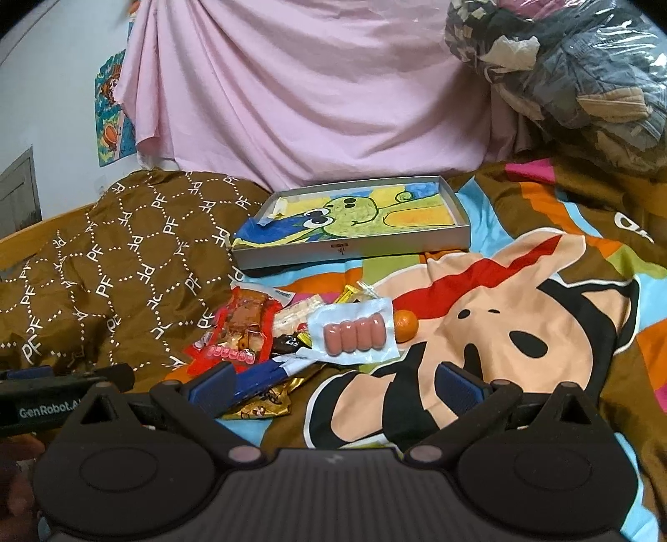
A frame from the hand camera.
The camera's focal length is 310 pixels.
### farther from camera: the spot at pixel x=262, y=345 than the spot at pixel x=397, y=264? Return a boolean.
False

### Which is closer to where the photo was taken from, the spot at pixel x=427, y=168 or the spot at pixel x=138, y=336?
The spot at pixel x=138, y=336

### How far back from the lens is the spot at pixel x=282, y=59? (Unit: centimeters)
56 centimetres

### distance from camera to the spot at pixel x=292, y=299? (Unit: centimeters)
40 centimetres

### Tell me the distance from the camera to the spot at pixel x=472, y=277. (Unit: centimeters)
36 centimetres

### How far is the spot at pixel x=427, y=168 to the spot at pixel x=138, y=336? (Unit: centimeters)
60 centimetres

